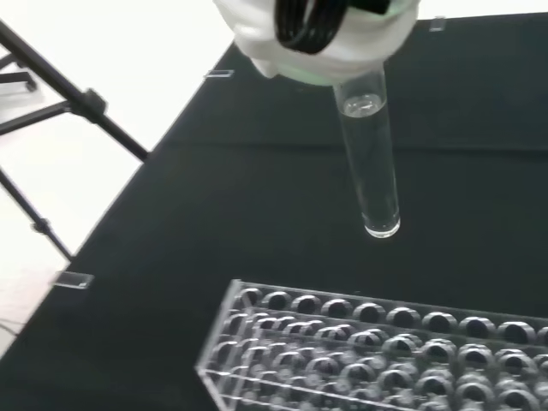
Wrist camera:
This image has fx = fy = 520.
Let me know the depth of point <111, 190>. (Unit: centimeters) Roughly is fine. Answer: 190 cm
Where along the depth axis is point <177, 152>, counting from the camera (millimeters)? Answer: 705 mm
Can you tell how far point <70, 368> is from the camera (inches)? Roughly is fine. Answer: 19 in
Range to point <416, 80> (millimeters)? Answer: 729 mm
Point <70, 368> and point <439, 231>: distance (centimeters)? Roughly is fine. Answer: 37 cm
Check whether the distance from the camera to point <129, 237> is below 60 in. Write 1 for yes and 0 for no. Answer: 1
